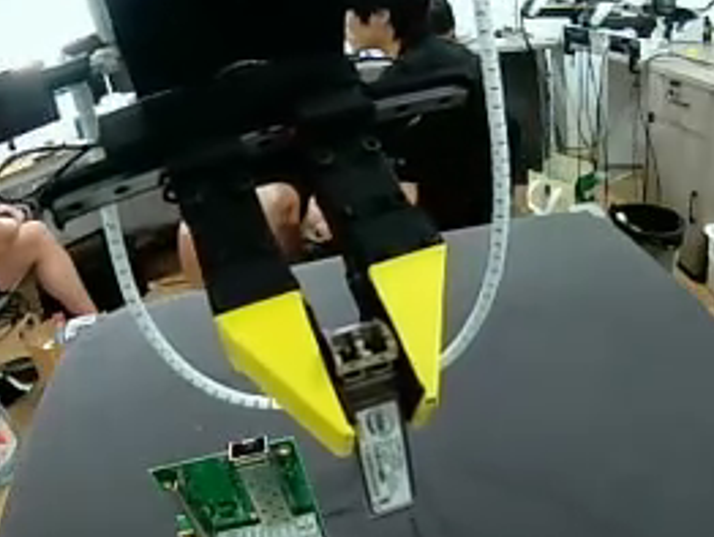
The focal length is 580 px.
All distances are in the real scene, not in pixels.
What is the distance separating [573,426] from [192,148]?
351 millimetres

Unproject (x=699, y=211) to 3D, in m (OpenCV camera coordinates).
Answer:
(1.173, -0.248, 1.737)

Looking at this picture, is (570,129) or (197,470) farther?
(570,129)

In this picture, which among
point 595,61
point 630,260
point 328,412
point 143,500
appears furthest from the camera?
point 595,61

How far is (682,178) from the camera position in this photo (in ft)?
5.86

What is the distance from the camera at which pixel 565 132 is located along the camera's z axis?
8.249 feet

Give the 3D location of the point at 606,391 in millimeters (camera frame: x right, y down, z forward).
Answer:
(202, 92, 424)

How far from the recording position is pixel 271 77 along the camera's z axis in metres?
0.16

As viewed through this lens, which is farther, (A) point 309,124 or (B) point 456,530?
(B) point 456,530

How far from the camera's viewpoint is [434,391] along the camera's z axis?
0.388ft

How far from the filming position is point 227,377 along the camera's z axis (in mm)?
519

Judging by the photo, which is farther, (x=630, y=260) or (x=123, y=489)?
(x=630, y=260)

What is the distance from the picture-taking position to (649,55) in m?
1.85

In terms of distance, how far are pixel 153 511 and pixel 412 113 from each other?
351 millimetres

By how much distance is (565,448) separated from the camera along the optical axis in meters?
0.38

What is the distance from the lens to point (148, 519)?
37.8cm

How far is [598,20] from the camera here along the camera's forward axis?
1.82 metres

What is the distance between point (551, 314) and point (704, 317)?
157 mm

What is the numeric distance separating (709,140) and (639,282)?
4.676 feet

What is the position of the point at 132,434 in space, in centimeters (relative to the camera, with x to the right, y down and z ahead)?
(-20.2, 14.3, 46.9)

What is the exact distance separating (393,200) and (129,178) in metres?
0.08

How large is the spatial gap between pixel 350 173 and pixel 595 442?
322 mm

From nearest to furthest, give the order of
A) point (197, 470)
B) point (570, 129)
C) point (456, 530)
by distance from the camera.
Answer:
point (197, 470) → point (456, 530) → point (570, 129)
